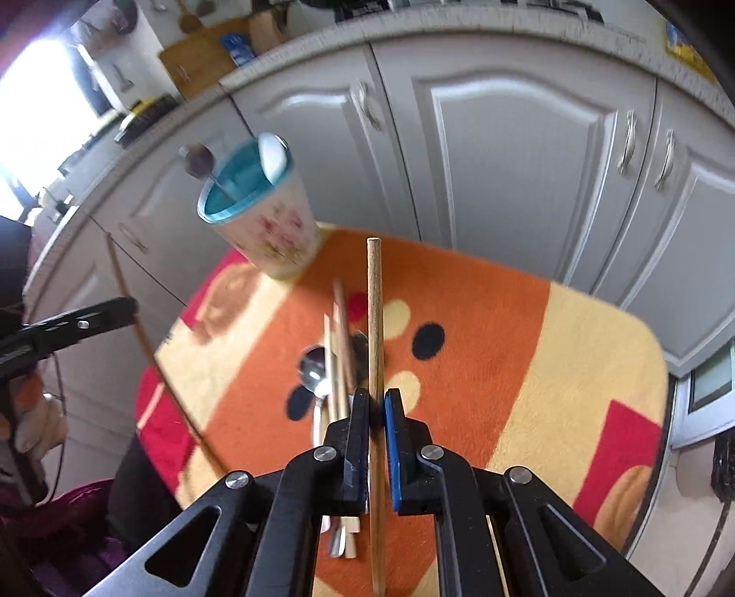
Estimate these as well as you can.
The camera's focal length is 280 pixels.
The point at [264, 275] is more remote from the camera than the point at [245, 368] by 3 inches.
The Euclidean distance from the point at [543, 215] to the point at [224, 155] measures 31 inches.
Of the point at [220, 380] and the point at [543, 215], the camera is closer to the point at [220, 380].
